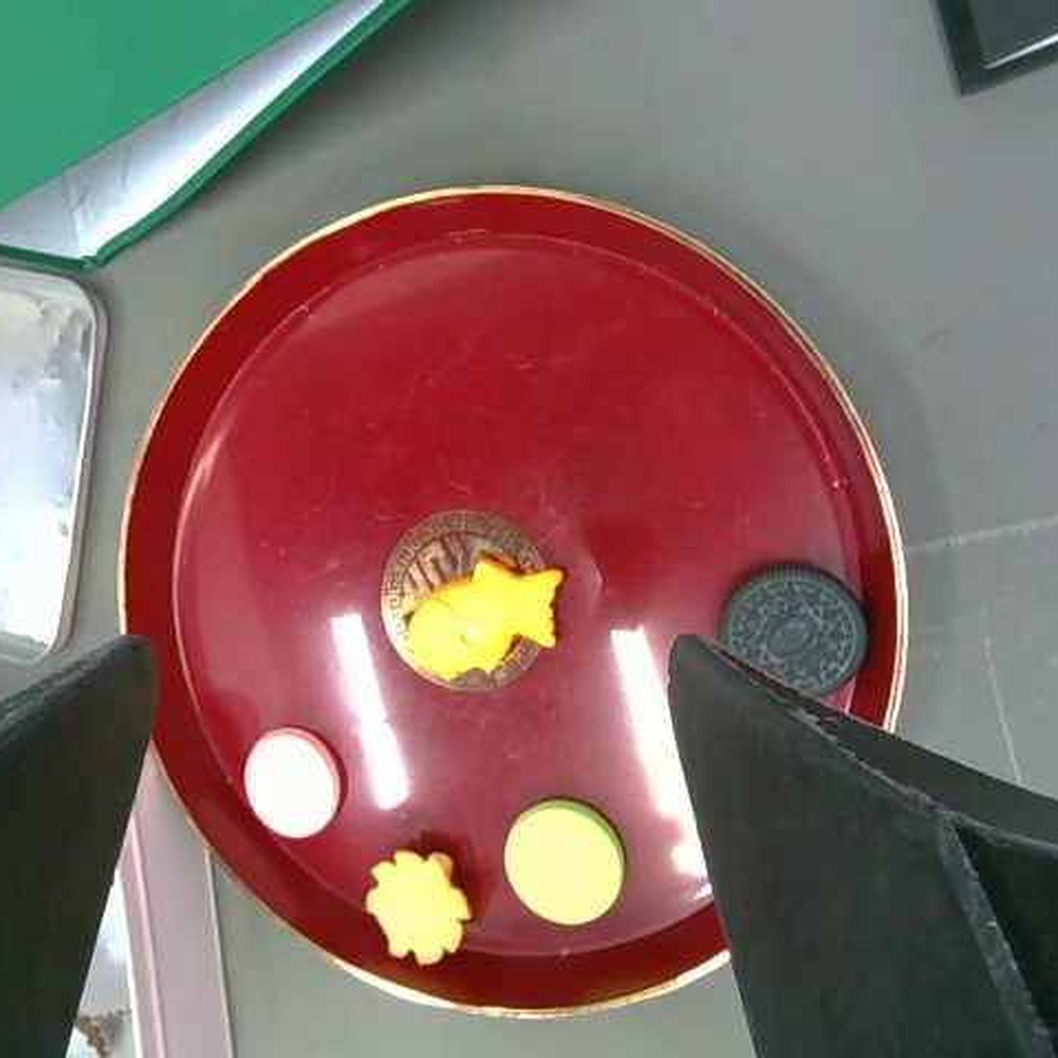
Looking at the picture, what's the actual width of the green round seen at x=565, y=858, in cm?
4.5 centimeters
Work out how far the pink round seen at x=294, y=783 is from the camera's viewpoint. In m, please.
0.363 meters
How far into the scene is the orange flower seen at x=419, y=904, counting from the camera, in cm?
33.4 centimeters
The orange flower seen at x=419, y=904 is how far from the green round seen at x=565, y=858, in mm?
61 millimeters
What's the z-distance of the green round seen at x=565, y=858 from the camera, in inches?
12.5 inches
